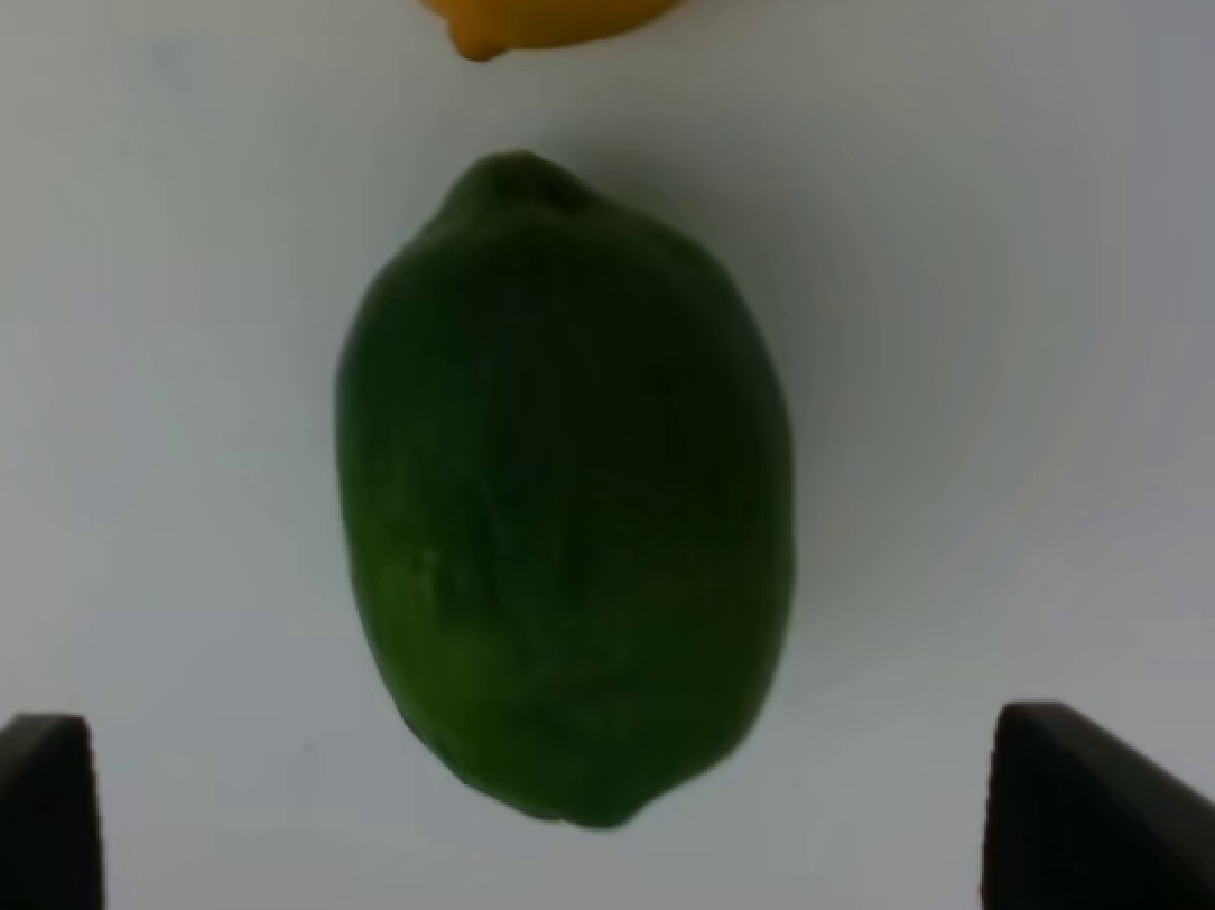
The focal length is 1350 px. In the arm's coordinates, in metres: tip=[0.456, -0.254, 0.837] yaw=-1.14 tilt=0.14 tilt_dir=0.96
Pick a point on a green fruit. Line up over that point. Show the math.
Green fruit: pixel (568, 469)
Where the gripper would land: (558, 588)
Gap right in the image: about 0.001 m
Gap up in the image: about 0.014 m
Image right, in the arm's axes = (cos(yaw), sin(yaw)) = (cos(-1.14), sin(-1.14)) = (0.418, -0.909)
Image up, in the arm's axes = (-sin(yaw), cos(yaw)) = (0.909, 0.418)
Move = gap right * image right + gap up * image up = 0.001 * (0.418, -0.909) + 0.014 * (0.909, 0.418) = (0.013, 0.005) m
Target = tip + move = (0.456, -0.254) + (0.013, 0.005) = (0.469, -0.249) m
Length of the move = sqrt(0.013^2 + 0.005^2) = 0.014 m
Lined up already (within 0.02 m)? 0.014 < 0.02, so yes
